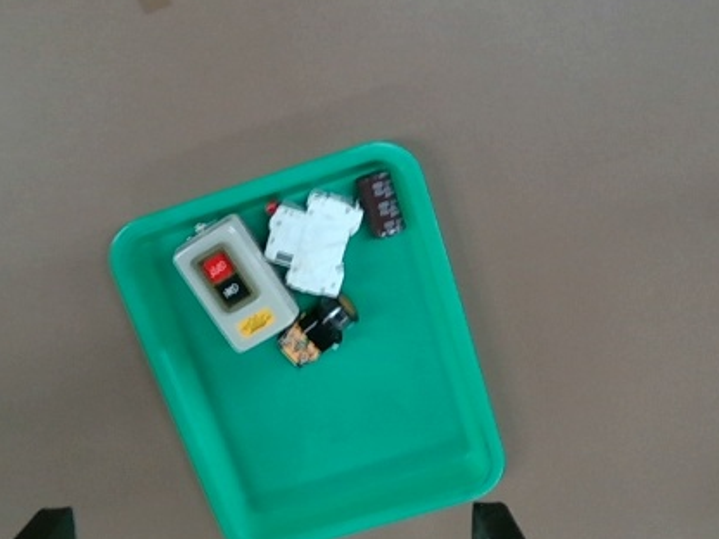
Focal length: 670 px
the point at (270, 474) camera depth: 61.8cm
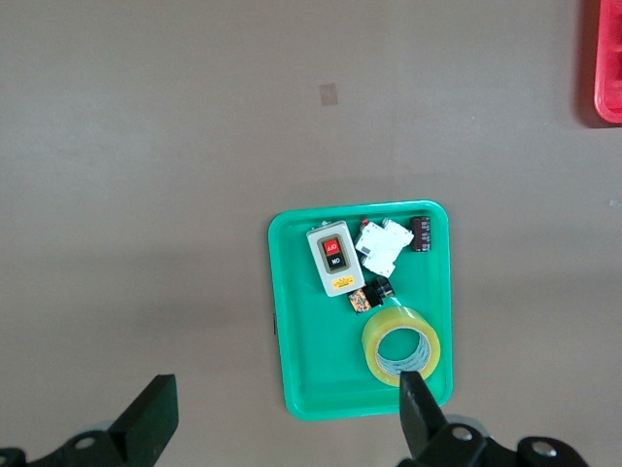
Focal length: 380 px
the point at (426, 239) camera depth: 55.5cm
